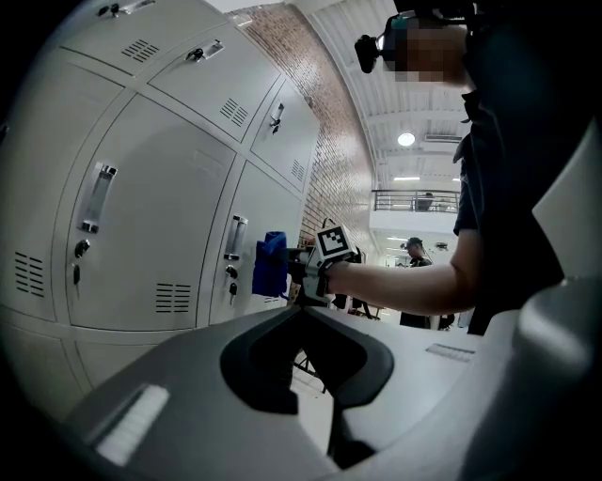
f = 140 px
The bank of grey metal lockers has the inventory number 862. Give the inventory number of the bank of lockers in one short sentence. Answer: The bank of lockers has inventory number 862.
Say how far the door handle at (235, 237) is from the cloth at (269, 265). (in inches) Answer: 4.2 in
For my depth test, please say which of the point at (282, 258) and the point at (372, 280) is the farther object. Answer: the point at (282, 258)
depth of the cloth at (269, 265)
(in inches) Answer: 13.1 in
Camera distance of the door handle at (235, 237) (inches)? Answer: 12.7 in
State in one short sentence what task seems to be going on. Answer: The person seems to be wiping the lockers with a blue cloth.
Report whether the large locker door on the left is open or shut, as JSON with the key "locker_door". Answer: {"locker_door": "shut"}
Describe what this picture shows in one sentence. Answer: A fisheye view past a dark gripper shows a person in dark clothing and headgear beside a wall of pale grey metal lockers, with a hand-mounted device holding something blue near them.
